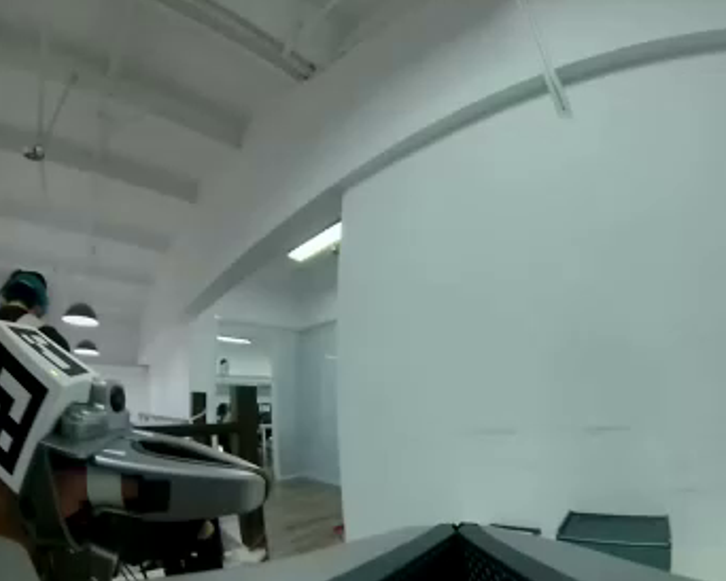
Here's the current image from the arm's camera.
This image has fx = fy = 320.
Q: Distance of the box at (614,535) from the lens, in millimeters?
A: 372 mm, roughly.
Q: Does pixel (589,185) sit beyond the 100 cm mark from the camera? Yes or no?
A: No.
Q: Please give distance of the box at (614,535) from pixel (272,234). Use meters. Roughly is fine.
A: Looks like 2.27 m.
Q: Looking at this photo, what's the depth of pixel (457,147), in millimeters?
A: Looks like 1150 mm.
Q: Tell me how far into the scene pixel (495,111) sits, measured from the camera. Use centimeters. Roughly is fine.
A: About 106 cm.
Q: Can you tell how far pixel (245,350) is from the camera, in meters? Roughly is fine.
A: It's roughly 5.51 m from the lens.
